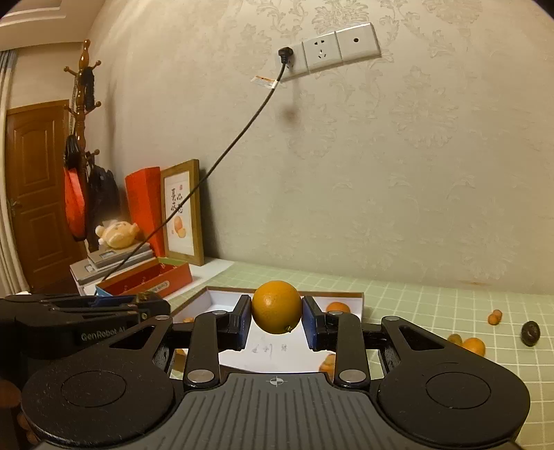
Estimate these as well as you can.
> Depth estimate for the box at (221, 301), please. Report lengths in inches.
21.2 inches.
> So how far is the box at (221, 301) from the green checked tablecloth at (432, 305) in inches?
16.8 inches.
> Determine whether the green checked tablecloth at (432, 305) is positioned at a distance of less than 30 inches from the camera.
Yep.
> Which lies at the greater depth: the surface at (300, 134) or the surface at (341, 101)?
The surface at (300, 134).
> Would you say the surface at (145, 312) or the surface at (317, 123) is farther from the camera?
The surface at (317, 123).
